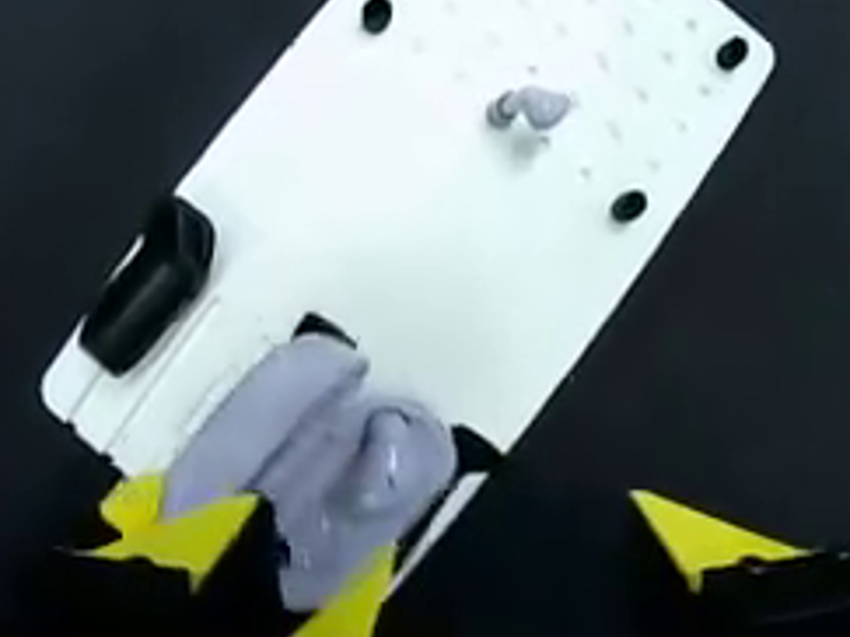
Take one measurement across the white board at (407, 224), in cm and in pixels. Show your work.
Actual size ≈ 15.8 cm
Edge pixels: (249, 95), (574, 360)
Size in pixels = √((574 − 249)² + (360 − 95)²) = 419 px
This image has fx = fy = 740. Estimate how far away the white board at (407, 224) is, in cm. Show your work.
Distance from the camera = focal length × actual size ÷ size in pixels = 740 × 15.8 ÷ 419 = 27.9 cm
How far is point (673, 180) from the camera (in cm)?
28.3
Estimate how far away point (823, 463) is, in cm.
29.0
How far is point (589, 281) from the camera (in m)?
0.28
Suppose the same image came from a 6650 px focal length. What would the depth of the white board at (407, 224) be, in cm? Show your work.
Distance from the camera = focal length × actual size ÷ size in pixels = 6650 × 15.8 ÷ 419 = 250.8 cm
